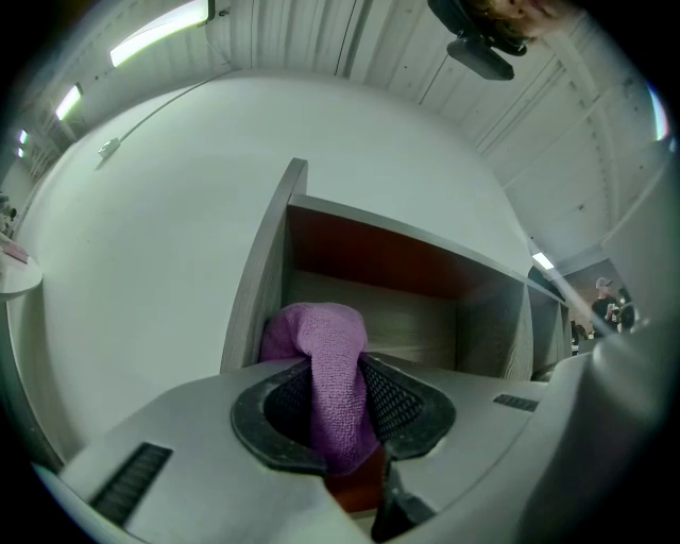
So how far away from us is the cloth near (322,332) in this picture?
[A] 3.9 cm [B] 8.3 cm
B
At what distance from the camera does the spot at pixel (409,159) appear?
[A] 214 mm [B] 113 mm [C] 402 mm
C
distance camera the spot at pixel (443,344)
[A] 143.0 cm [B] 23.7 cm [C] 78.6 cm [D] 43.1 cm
B
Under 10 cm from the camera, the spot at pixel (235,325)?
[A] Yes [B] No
A
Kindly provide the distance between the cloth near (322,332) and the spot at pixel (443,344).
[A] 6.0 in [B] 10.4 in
B
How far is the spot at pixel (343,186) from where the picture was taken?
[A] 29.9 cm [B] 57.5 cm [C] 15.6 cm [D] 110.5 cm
A
